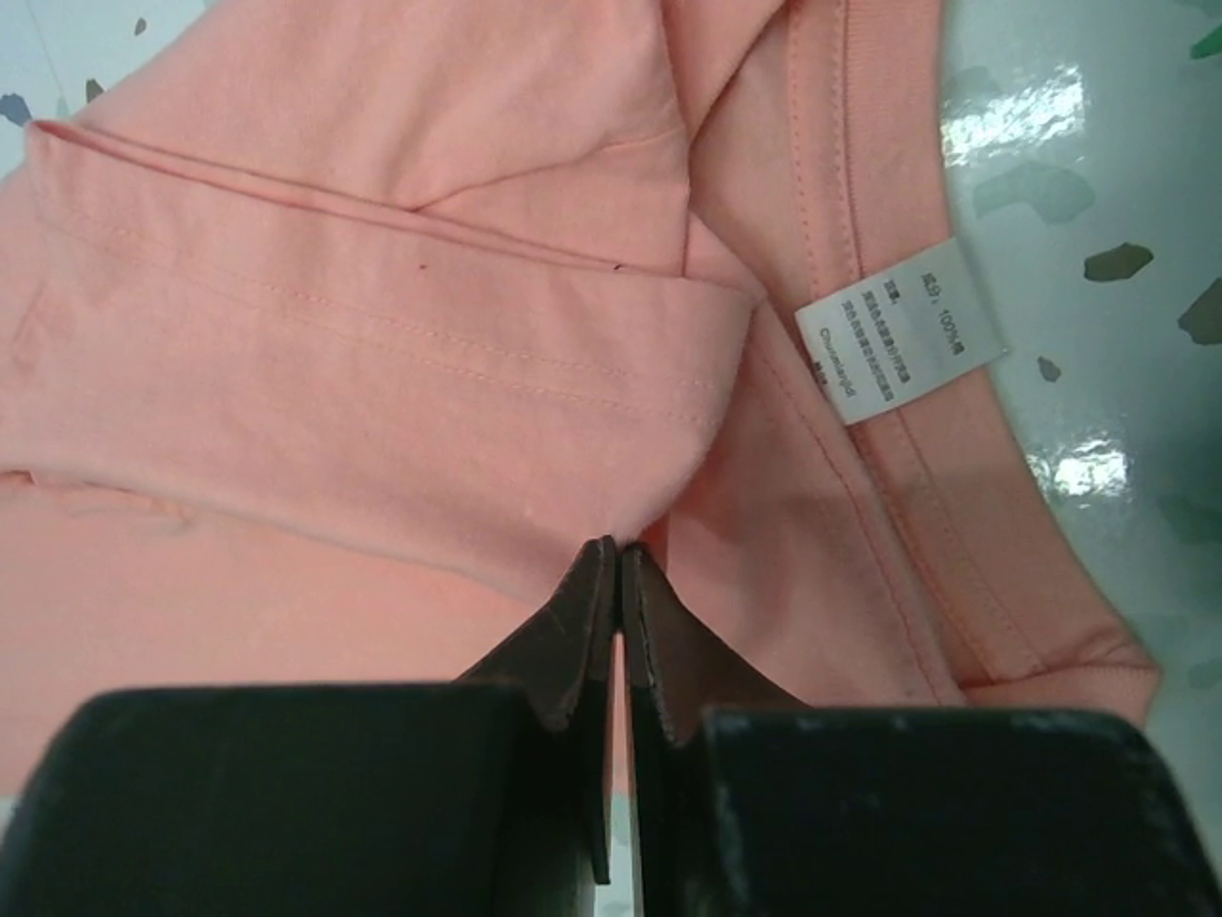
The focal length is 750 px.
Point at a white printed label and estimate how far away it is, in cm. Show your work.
Pixel: (905, 329)
Opposite edges: (815, 373), (980, 297)
Apparent size = sqrt((980 - 815)^2 + (373 - 297)^2) = 182 px
Actual size: about 3.4 cm
Depth = focal length * actual size / apparent size = 750 * 3.4 / 182 = 14.0 cm
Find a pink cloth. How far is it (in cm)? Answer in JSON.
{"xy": [396, 300], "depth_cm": 17.2}
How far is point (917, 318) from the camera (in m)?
0.15
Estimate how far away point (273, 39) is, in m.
0.16
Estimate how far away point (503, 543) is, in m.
0.17
